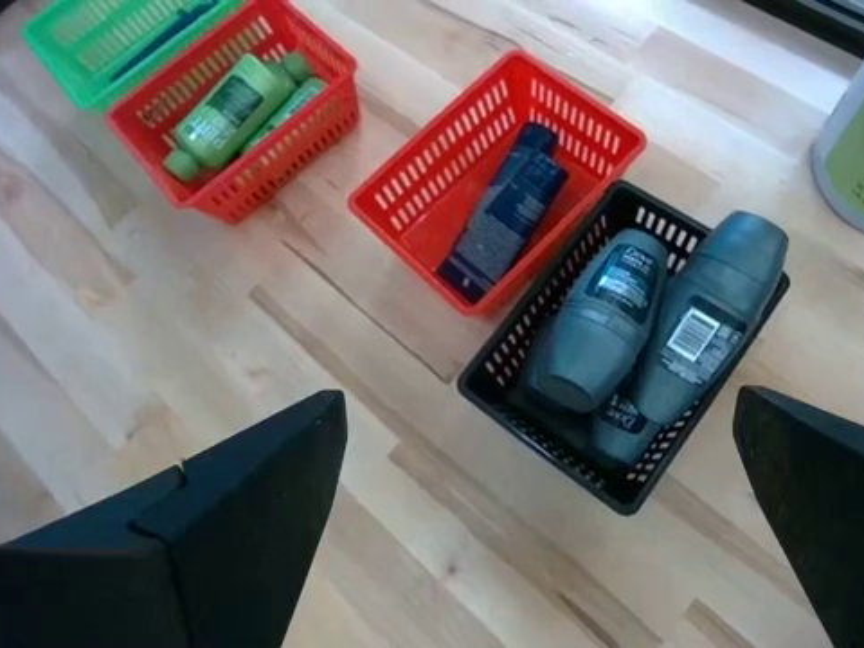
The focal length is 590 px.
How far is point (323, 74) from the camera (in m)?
0.439
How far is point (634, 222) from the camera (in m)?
0.350
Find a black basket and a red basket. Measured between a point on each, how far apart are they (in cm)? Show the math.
Black basket: pixel (679, 231), depth ≈ 33.2 cm
Red basket: pixel (269, 29), depth ≈ 43.9 cm
Offset in the image plane ≈ 32.5 cm
Depth offset = 43.9 - 33.2 = 10.7 cm
Distance = sqrt(offset in the image plane^2 + depth offset^2) = sqrt(32.5^2 + 10.7^2) = 34.2 cm
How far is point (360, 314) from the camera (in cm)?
39.0
